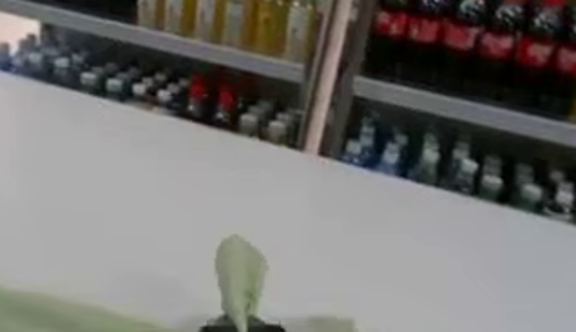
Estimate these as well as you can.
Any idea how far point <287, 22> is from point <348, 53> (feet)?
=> 0.5 feet
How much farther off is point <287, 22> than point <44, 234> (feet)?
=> 3.0 feet
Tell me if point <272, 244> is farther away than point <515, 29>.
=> no
